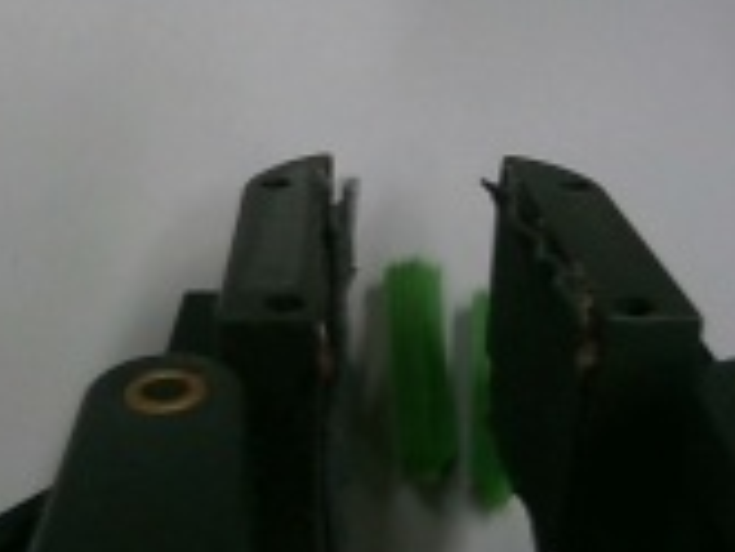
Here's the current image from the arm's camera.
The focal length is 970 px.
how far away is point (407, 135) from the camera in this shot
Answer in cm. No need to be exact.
roughly 13 centimetres
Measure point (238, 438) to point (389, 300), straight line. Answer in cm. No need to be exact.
roughly 5 centimetres
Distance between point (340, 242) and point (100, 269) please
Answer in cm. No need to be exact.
roughly 3 centimetres
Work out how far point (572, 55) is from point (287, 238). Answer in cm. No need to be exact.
roughly 8 centimetres
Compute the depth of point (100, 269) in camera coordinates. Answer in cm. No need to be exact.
roughly 11 centimetres
